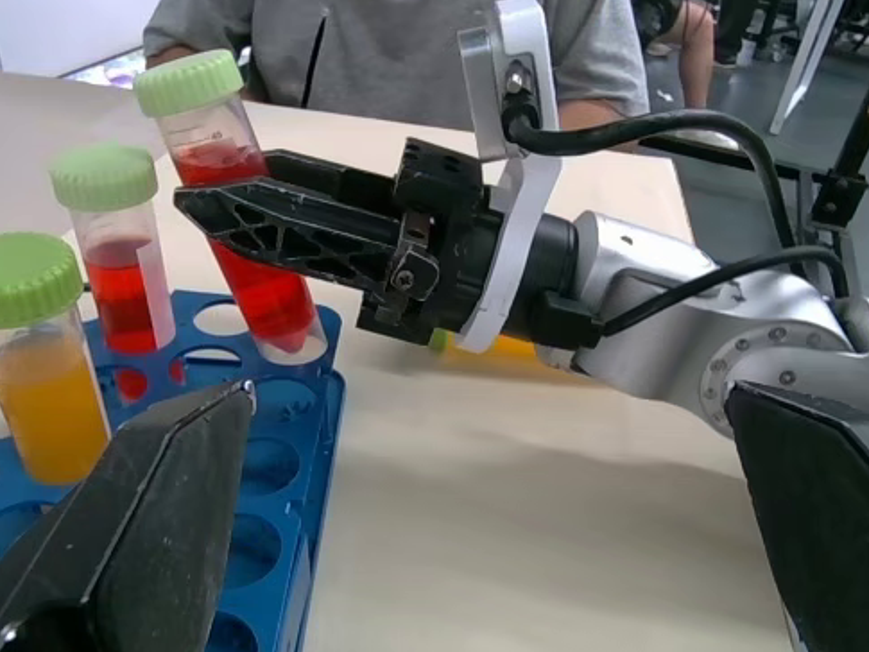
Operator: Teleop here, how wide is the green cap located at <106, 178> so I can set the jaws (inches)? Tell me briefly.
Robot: A gripper closing on the green cap located at <106, 178> needs an opening of about 1.3in.
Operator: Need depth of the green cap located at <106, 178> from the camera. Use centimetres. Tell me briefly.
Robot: Along the camera's viewing axis, the green cap located at <106, 178> is 23.8cm out.
